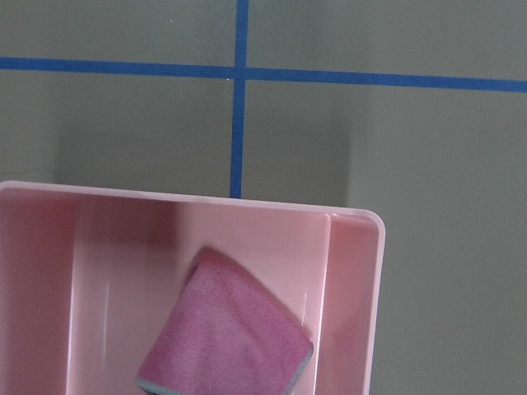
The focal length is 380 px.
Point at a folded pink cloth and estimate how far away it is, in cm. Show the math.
Position in the image: (222, 337)
Edges: (169, 316), (297, 380)
Size in the image = sqrt((297 - 169)**2 + (380 - 316)**2) = 143 px
Actual size ~ 12.5 cm
Distance from the camera = focal length * actual size / size in the image = 380 * 12.5 / 143 = 33.2 cm
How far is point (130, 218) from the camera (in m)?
0.330
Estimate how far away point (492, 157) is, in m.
0.342
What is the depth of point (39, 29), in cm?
32.0
